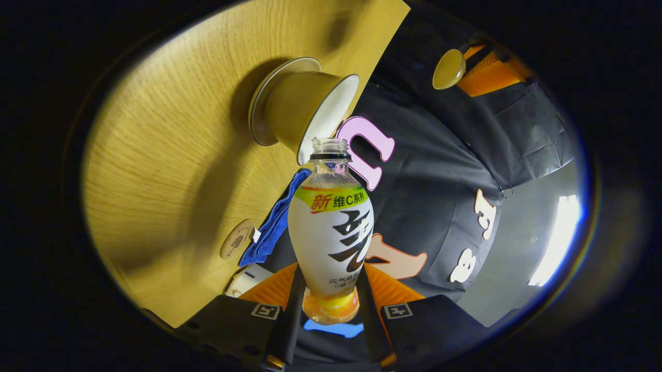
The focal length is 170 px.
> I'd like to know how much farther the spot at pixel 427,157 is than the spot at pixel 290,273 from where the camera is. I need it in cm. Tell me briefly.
Roughly 56.3 cm farther from the camera.
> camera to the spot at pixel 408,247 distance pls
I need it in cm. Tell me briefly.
Somewhere near 58.6 cm.
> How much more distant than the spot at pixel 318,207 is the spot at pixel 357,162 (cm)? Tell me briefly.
About 56.1 cm further away.
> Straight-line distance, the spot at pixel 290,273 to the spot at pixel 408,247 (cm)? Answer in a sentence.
That's roughly 61.6 cm.
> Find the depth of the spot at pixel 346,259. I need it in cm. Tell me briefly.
Somewhere near 9.3 cm.
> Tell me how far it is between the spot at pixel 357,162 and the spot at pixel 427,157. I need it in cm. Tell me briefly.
Around 35.4 cm.
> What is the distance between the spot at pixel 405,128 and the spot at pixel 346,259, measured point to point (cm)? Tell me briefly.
About 79.2 cm apart.
